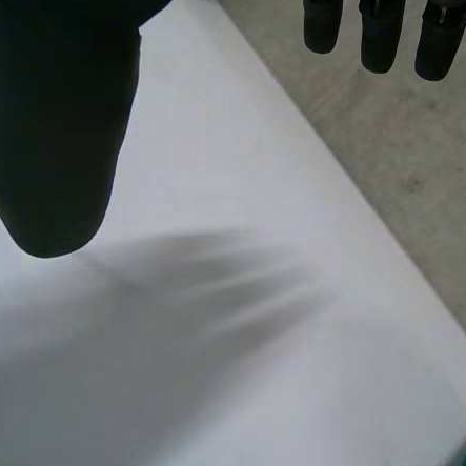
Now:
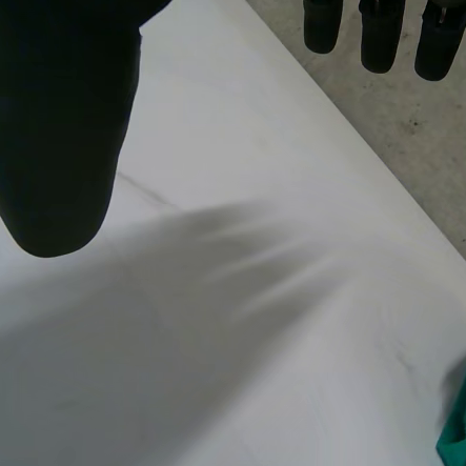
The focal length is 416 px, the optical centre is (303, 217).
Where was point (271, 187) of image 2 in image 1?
[257, 259]
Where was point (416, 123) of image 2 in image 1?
[416, 181]
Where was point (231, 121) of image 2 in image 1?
[221, 183]
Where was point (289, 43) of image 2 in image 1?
[293, 93]
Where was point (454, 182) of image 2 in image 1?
[453, 245]
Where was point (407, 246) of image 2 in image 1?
[400, 317]
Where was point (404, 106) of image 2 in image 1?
[405, 164]
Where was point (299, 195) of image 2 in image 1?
[287, 266]
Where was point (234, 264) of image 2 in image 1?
[204, 359]
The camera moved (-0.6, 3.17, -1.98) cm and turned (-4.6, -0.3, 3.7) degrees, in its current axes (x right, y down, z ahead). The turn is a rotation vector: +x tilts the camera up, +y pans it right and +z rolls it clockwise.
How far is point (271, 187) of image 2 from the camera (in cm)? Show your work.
Same point in image 1: (257, 259)
Lens distortion: small
Corrected for the turn = (257, 259) rotated by (4.6, 0.3, -3.7) degrees = (261, 228)
Shift in y = 228 - 187 = 41 px
Pixels from centre = 228 - 217 = 11 px
Depth = (focal length * move down - pixels from centre * move ahead) / shift = (416 * 3.17 - 11 * (-1.98)) / 41 = (1318.72 - (-21.78)) / 41 = 1340.5 / 41 = 32.7 cm
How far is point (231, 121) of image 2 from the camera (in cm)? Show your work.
Same point in image 1: (221, 183)
Lens distortion: small
Corrected for the turn = (221, 183) rotated by (4.6, 0.3, -3.7) degrees = (219, 155)
Shift in y = 155 - 121 = 34 px
Pixels from centre = 155 - 217 = -62 px
Depth = (focal length * move down - pixels from centre * move ahead) / shift = (416 * 3.17 - (-62) * (-1.98)) / 34 = (1318.72 - 122.76) / 34 = 1195.96 / 34 = 35.2 cm
